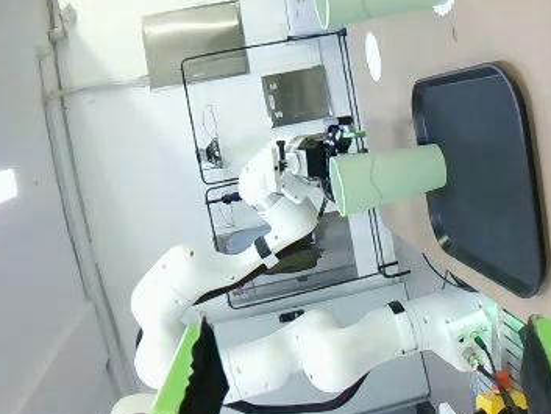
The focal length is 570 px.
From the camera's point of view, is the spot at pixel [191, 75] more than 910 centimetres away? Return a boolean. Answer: false
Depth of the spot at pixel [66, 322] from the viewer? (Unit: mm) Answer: 3705 millimetres
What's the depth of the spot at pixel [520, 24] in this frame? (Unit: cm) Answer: 49.0 centimetres
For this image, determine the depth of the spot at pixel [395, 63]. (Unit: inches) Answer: 36.1 inches
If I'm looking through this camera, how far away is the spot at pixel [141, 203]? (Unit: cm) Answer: 448.6 centimetres
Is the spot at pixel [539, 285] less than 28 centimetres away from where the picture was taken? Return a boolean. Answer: false
